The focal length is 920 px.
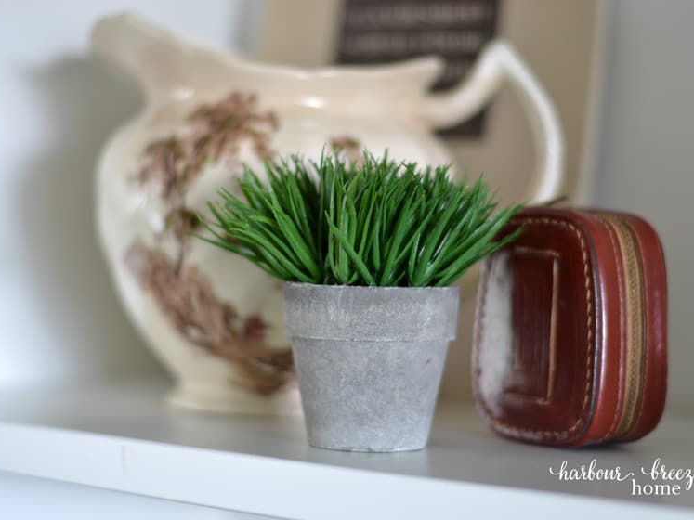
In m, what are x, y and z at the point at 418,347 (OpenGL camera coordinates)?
(0.03, -0.04, -0.41)

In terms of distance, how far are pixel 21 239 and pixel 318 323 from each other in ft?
0.98

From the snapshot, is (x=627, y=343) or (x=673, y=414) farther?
(x=673, y=414)

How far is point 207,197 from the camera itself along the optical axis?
0.51 meters

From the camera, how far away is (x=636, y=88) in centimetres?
62

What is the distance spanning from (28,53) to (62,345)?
20 centimetres

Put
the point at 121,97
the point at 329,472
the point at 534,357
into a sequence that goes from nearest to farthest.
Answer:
the point at 329,472 < the point at 534,357 < the point at 121,97

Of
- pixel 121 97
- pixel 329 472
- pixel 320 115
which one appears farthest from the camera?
pixel 121 97

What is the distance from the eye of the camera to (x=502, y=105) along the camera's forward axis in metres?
0.65

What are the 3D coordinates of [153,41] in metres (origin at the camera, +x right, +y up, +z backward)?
(-0.12, 0.13, -0.55)

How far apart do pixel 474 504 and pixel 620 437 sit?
0.41 ft

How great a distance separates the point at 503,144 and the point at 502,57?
0.09 metres

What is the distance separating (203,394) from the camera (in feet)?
1.83

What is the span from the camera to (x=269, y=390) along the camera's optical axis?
55cm

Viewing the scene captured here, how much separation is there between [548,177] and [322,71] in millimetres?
148

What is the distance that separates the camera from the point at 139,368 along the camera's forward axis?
72 centimetres

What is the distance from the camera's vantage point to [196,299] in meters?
0.52

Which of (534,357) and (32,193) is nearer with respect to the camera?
(534,357)

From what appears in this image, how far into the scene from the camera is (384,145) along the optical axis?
1.72 ft

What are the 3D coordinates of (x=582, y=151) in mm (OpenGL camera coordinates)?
(154, 71, -606)

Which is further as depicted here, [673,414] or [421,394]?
[673,414]

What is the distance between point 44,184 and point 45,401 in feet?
0.53

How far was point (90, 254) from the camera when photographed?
676mm
